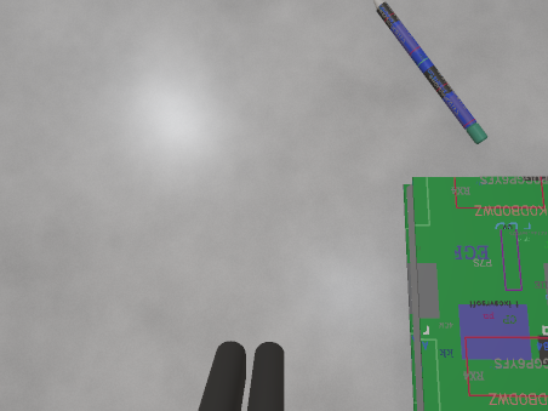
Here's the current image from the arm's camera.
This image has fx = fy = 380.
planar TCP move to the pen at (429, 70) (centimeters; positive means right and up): (10, 12)
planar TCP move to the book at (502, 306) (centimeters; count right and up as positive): (12, 0)
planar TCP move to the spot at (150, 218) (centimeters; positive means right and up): (-6, 4)
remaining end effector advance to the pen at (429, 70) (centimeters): 10
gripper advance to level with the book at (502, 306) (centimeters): 5
